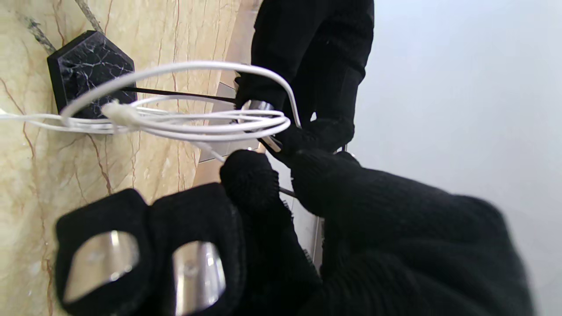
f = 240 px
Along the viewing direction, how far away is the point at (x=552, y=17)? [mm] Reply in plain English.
That's 711 millimeters.

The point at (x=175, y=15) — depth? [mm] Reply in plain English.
Close to 354 millimeters.

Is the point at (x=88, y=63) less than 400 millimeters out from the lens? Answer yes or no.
yes

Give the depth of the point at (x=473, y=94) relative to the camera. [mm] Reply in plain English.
Approximately 654 millimeters.

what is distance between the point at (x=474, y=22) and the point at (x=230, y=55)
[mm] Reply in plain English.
Roughly 741 millimeters in a straight line.

